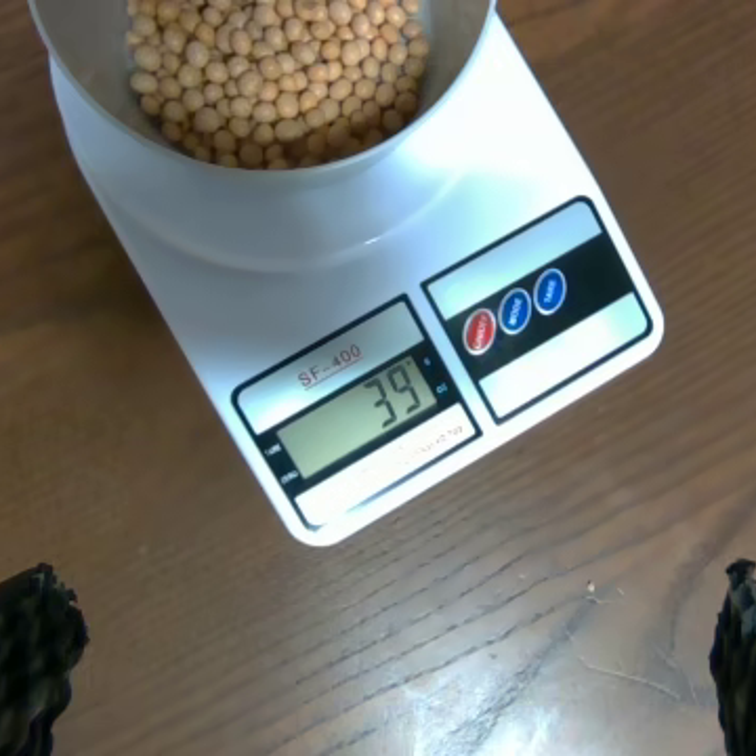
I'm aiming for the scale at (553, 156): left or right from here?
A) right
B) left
A
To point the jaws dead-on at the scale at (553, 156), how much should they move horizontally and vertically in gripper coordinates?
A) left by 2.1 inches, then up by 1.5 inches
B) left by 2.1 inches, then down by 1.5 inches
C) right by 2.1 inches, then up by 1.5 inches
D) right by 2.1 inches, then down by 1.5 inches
C
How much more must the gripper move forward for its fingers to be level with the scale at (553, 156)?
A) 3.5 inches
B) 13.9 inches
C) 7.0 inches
C
